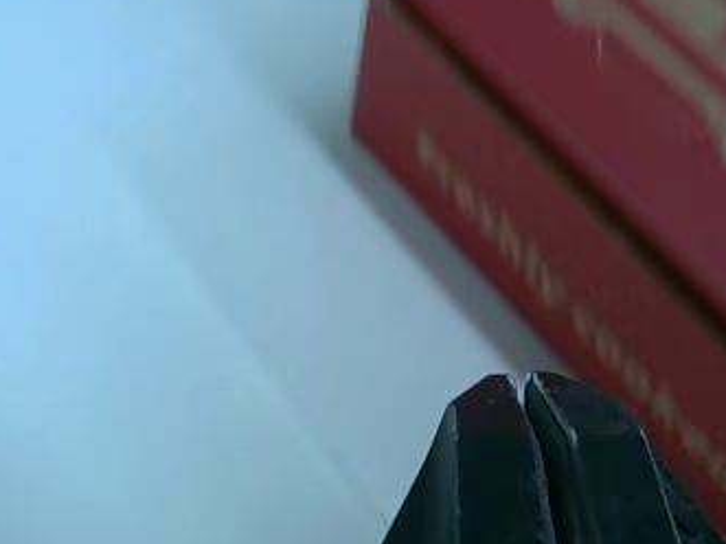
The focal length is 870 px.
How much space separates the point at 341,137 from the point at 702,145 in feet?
0.270

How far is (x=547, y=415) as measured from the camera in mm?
77

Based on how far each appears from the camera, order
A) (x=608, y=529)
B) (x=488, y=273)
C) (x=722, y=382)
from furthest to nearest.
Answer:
(x=488, y=273), (x=722, y=382), (x=608, y=529)

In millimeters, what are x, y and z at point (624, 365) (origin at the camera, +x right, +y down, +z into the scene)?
(48, 17, 157)

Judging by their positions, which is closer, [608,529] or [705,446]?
[608,529]

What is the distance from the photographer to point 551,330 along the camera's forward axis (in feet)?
0.564

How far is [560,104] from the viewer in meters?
0.152

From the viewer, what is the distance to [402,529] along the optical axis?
2.79 inches

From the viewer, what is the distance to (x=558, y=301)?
165mm

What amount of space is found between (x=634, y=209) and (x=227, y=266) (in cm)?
8.2

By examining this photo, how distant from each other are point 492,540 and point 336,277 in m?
0.120

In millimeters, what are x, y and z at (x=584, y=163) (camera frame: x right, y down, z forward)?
(37, -18, 145)

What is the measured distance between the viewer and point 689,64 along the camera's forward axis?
160mm

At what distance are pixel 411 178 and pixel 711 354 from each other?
0.079m

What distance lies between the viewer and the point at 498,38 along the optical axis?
16.0cm

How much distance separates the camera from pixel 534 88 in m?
0.154

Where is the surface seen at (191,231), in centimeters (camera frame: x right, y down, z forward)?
(-3.4, -0.8, 18.1)

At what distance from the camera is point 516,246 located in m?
0.170

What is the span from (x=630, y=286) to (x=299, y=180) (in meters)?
0.079

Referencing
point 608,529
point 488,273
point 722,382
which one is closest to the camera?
point 608,529

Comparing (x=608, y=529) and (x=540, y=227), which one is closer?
(x=608, y=529)

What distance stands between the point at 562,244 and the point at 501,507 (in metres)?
0.098
